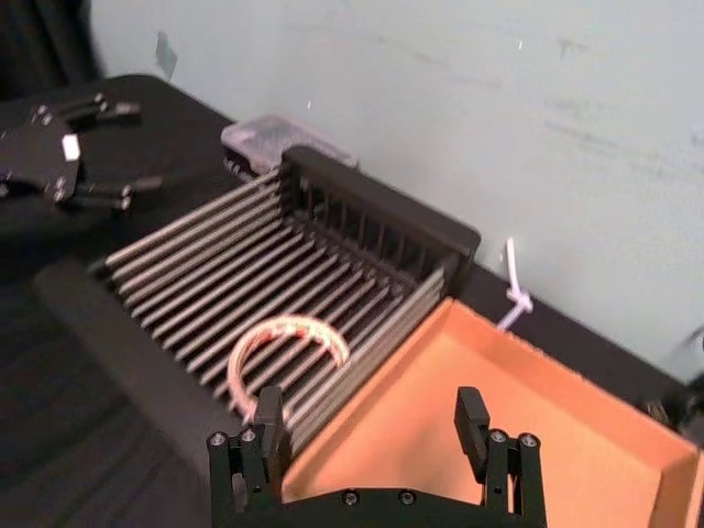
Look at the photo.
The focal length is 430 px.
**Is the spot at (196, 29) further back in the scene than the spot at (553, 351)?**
yes

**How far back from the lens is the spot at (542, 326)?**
15.8 inches

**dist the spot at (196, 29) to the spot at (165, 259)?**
16.5 inches

